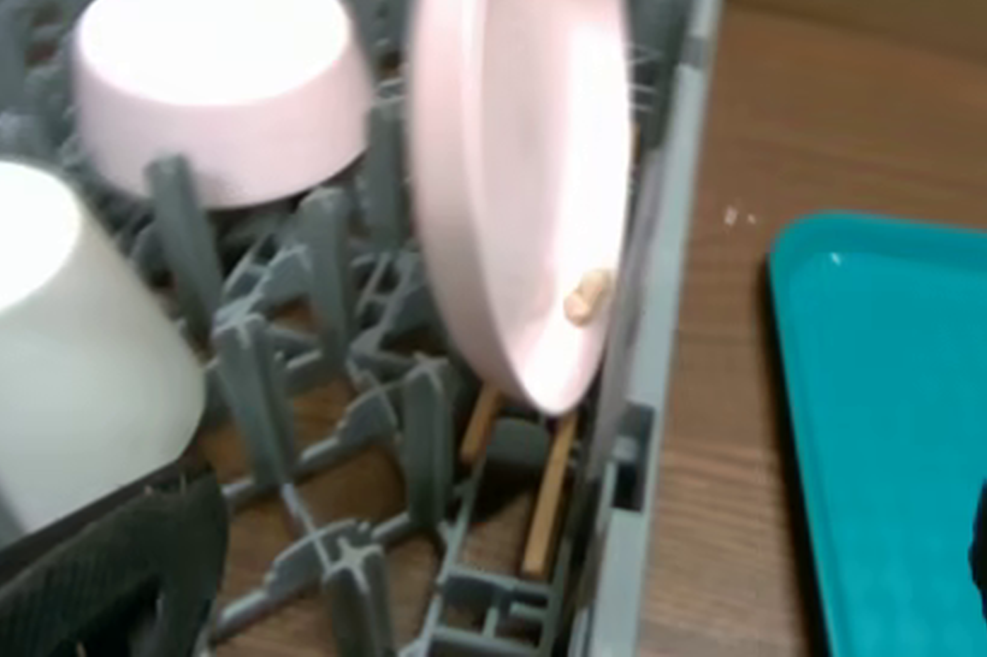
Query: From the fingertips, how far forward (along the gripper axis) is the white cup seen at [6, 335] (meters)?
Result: 0.075 meters
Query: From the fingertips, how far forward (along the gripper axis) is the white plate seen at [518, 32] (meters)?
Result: 0.213 meters
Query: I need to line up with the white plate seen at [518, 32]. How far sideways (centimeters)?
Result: left by 3.1 centimeters
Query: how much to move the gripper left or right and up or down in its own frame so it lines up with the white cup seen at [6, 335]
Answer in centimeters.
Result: left by 13.5 centimeters; down by 2.7 centimeters
